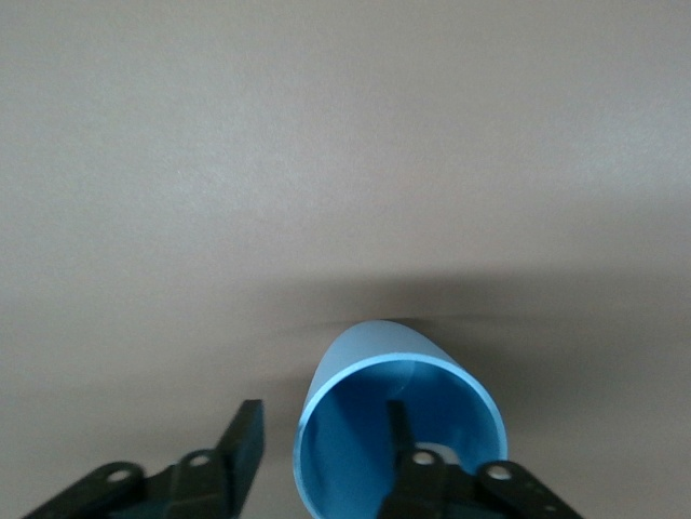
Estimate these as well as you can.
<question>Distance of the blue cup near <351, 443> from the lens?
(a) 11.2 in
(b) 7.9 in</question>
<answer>(b) 7.9 in</answer>
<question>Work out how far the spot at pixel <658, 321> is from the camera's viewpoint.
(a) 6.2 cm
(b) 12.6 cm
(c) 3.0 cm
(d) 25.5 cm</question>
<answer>(d) 25.5 cm</answer>
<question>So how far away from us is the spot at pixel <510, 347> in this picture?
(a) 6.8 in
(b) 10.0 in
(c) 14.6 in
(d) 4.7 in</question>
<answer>(b) 10.0 in</answer>
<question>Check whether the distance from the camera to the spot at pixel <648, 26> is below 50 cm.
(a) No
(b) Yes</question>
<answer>(b) Yes</answer>
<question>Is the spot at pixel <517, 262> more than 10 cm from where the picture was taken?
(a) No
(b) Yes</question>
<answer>(b) Yes</answer>
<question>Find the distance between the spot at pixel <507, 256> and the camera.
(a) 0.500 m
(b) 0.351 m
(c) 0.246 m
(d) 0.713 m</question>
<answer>(c) 0.246 m</answer>
